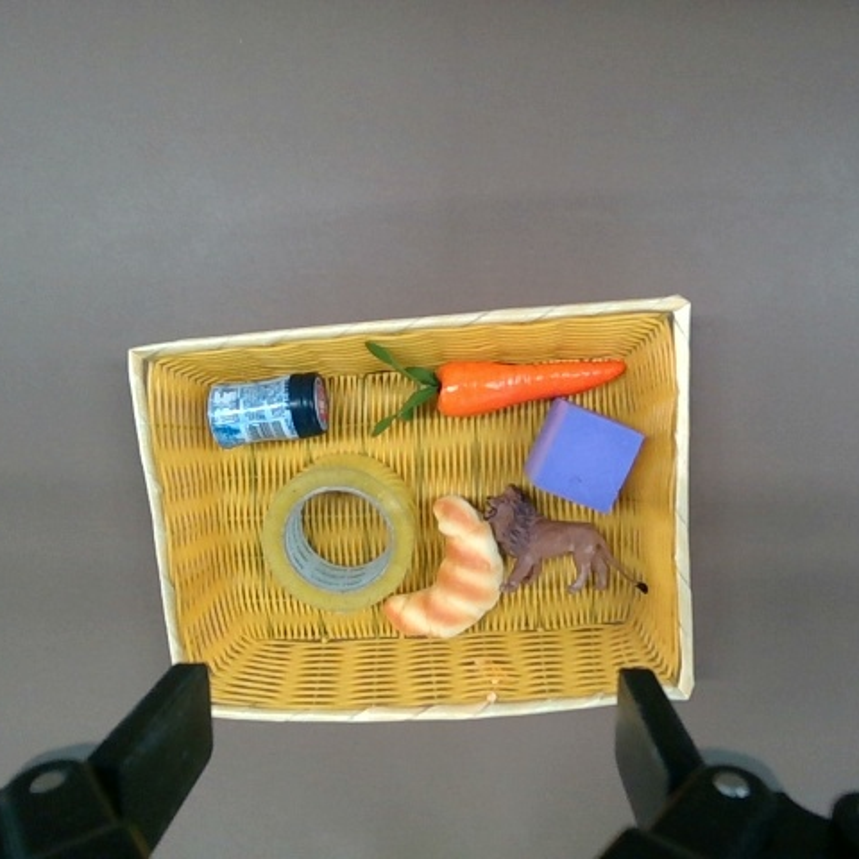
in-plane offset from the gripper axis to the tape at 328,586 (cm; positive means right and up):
-9.0, -9.7
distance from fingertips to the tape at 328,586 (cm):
37.4
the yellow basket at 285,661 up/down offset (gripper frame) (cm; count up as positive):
-16.8
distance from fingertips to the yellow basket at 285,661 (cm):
43.0
